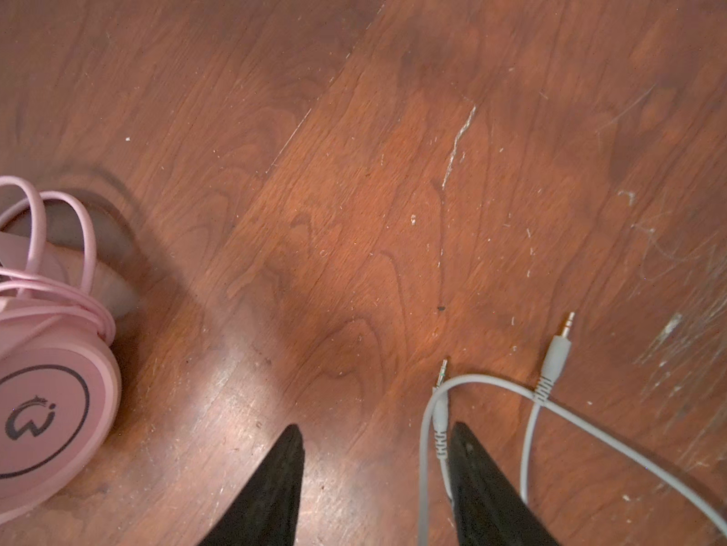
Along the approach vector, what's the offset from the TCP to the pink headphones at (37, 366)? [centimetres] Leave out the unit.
6.7
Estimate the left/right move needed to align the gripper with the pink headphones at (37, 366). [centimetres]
left: 18.4
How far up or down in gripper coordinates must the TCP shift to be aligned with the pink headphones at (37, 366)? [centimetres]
down: 3.5
